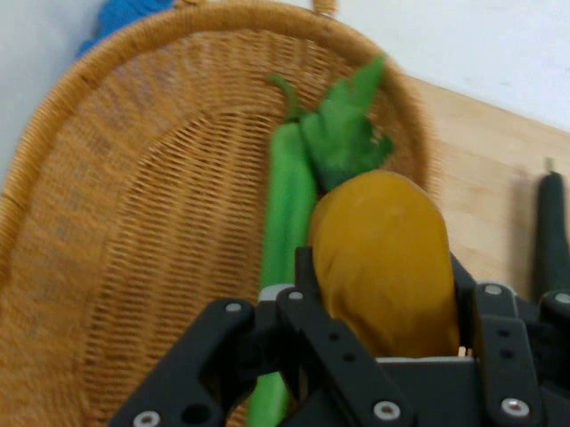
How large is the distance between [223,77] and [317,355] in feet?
1.101

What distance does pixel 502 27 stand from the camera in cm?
44.3

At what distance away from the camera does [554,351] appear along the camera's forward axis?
136 mm

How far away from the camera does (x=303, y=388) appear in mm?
129

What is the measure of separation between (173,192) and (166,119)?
0.192 feet

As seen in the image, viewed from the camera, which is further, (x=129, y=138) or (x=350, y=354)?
(x=129, y=138)

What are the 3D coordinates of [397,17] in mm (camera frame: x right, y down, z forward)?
(93, -163, 451)

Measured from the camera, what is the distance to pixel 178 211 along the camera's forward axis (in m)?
0.396

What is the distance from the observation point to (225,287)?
37.4cm

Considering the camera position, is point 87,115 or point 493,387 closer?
point 493,387

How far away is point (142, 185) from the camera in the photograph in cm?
40.4

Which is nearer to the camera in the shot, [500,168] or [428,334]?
[428,334]

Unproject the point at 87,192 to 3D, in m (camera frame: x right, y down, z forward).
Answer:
(-0.142, -0.015, 0.390)

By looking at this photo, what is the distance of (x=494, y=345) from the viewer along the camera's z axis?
0.112 m

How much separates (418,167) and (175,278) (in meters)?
0.181

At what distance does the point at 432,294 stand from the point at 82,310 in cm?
28.4

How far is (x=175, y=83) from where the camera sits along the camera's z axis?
0.406 metres

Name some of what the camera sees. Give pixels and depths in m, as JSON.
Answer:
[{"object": "leaves", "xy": [343, 132], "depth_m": 0.362}, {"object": "pepper", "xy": [286, 223], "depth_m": 0.352}]
